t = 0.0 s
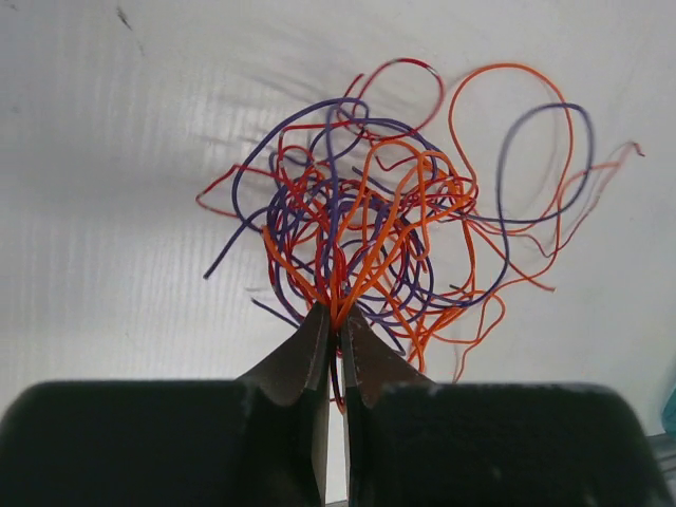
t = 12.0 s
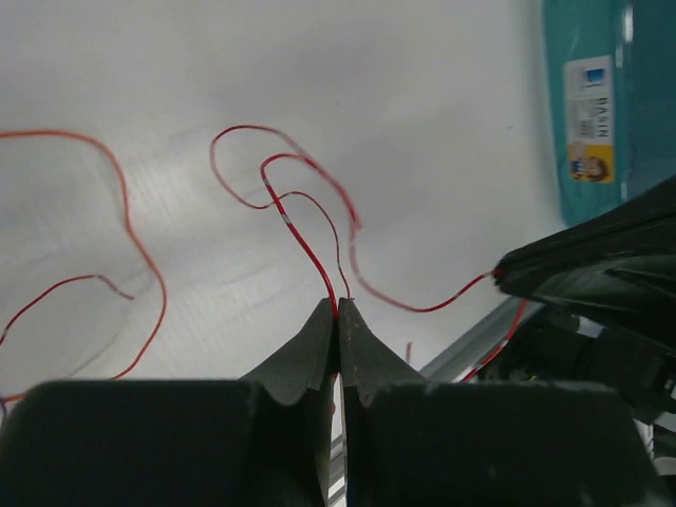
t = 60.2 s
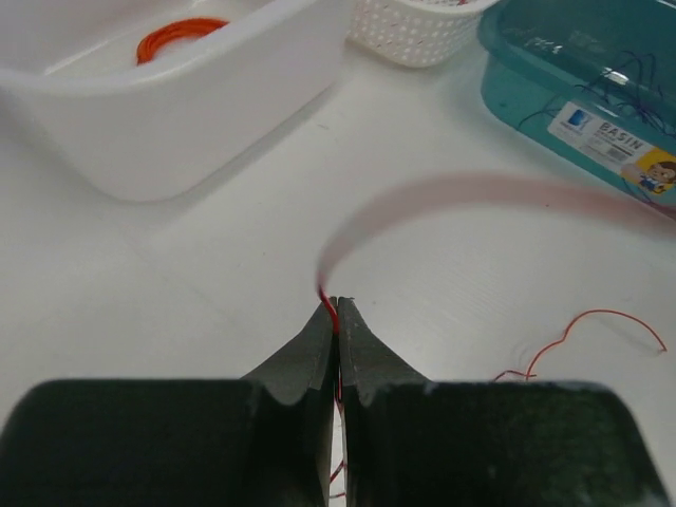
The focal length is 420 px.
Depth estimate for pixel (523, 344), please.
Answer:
33.4cm.
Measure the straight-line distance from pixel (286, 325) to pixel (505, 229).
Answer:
22.8cm.
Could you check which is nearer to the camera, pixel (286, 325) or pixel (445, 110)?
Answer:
Pixel (286, 325).
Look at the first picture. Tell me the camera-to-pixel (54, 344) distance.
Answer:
18.3cm.
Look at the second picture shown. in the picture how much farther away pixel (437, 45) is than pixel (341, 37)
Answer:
5.2cm.
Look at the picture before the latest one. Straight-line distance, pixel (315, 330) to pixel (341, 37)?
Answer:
25.9cm.
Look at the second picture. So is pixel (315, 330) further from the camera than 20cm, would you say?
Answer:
No.
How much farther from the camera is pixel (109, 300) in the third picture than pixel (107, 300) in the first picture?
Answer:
14.2cm.
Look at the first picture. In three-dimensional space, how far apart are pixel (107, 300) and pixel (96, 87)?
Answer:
8.9cm.
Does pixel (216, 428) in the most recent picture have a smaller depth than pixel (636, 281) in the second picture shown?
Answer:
Yes.
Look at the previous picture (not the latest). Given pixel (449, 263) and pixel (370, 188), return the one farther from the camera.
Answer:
Pixel (449, 263).
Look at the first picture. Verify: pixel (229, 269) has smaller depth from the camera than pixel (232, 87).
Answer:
No.
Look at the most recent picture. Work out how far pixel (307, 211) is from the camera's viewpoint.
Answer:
38.1cm.
